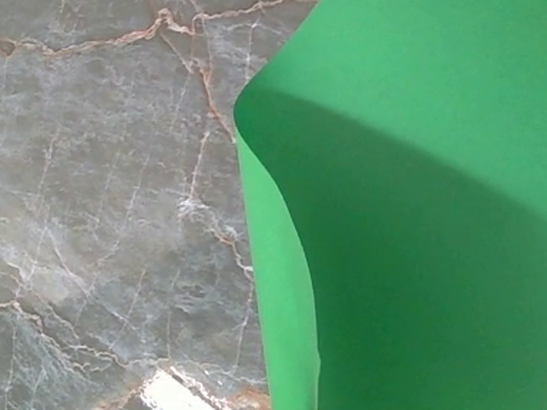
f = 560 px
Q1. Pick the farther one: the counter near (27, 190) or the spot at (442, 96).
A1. the counter near (27, 190)

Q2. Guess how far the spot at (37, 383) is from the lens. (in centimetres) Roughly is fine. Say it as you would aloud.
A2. fifteen centimetres

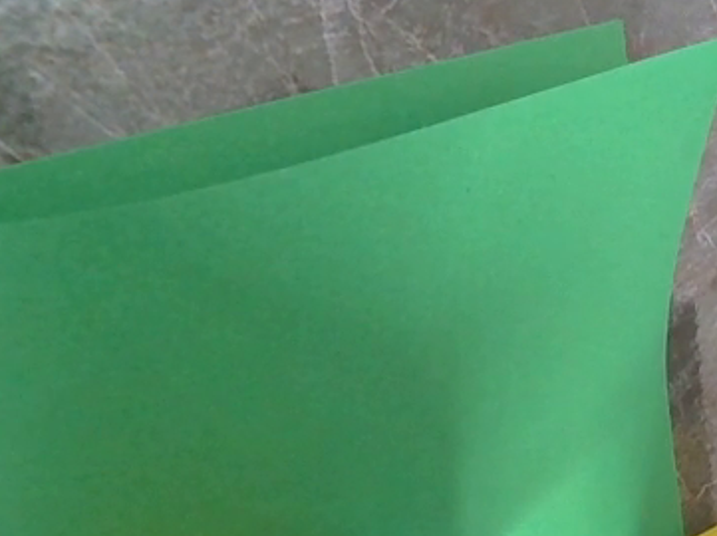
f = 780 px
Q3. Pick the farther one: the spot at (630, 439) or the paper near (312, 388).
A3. the spot at (630, 439)

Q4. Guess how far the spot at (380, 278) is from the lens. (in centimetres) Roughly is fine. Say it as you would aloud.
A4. eight centimetres

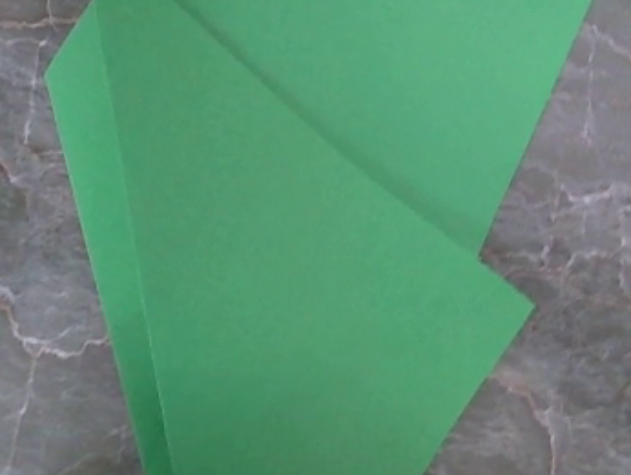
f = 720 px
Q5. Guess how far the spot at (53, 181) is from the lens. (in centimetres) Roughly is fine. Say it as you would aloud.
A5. fourteen centimetres

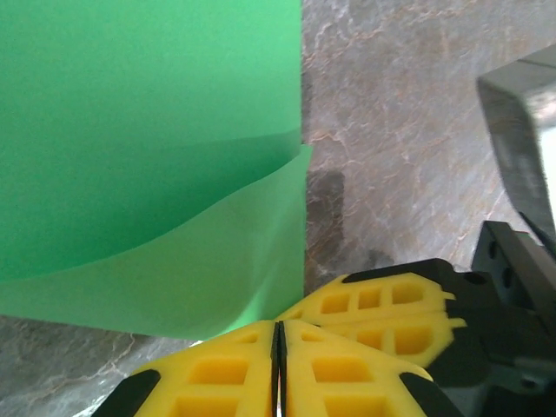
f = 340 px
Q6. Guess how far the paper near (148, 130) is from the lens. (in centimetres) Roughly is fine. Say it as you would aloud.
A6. eight centimetres

